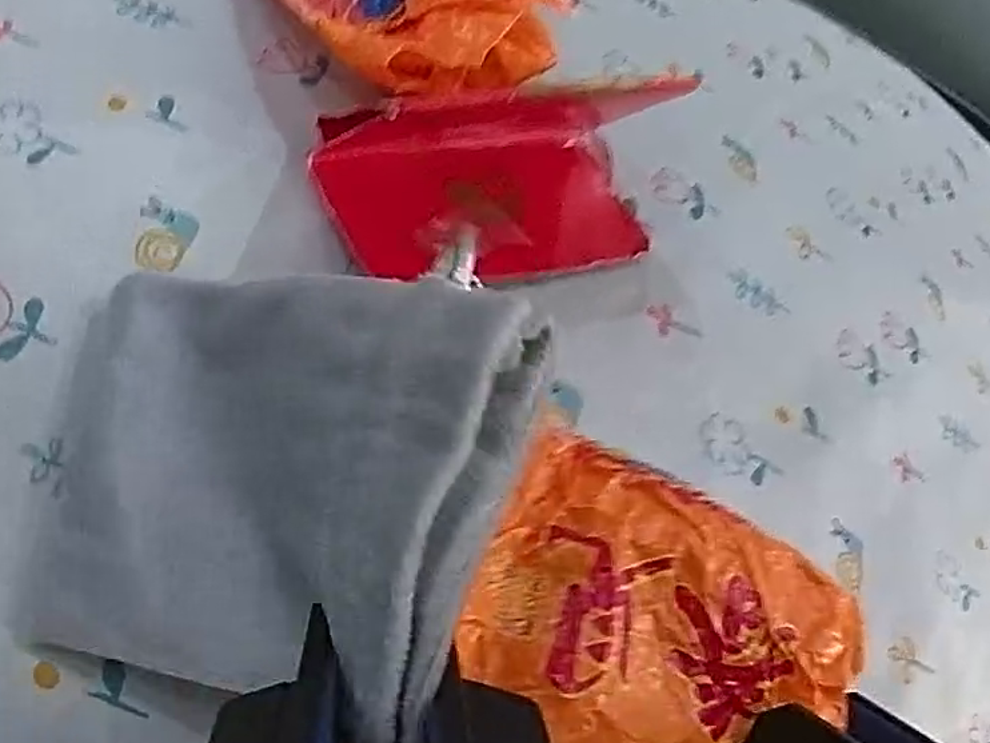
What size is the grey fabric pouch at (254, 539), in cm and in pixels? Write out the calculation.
Physical size ~ 7.3 cm
Edge pixels: (205, 685), (345, 274)
Size in the image = sqrt((345 - 205)**2 + (685 - 274)**2) = 434 px
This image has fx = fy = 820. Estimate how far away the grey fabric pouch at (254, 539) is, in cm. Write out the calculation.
Depth = focal length * physical size / size in the image = 820 * 7.3 / 434 = 13.8 cm
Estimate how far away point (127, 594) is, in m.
0.135
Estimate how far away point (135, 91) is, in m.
0.189
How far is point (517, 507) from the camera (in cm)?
15.5
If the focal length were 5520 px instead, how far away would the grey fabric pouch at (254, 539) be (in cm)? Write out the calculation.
Depth = focal length * physical size / size in the image = 5520 * 7.3 / 434 = 92.8 cm
